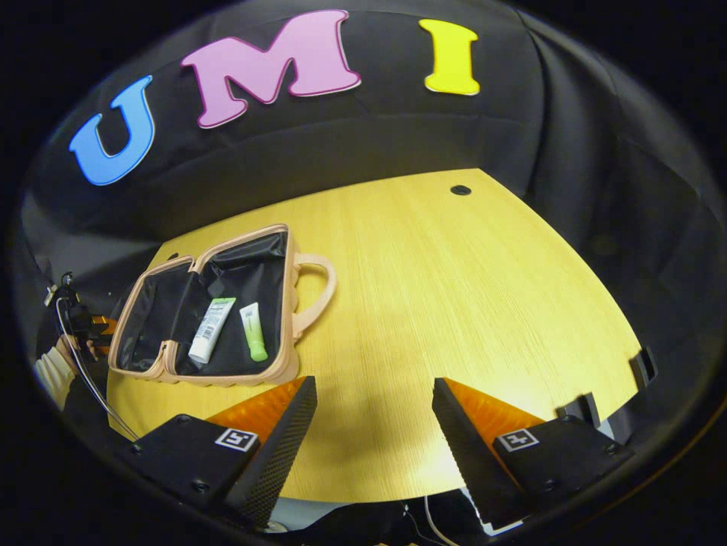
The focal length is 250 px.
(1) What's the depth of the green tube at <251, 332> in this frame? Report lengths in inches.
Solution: 13.5 inches
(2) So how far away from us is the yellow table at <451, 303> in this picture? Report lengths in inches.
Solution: 13.7 inches
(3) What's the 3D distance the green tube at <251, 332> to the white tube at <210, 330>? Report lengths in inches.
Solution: 3.5 inches
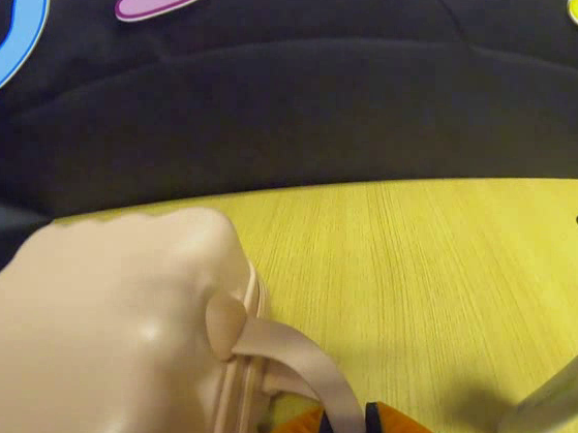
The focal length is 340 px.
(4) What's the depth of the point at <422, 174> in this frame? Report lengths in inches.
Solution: 15.9 inches
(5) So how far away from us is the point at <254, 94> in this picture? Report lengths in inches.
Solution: 14.2 inches
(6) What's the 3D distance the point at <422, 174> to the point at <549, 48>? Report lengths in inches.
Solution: 10.2 inches
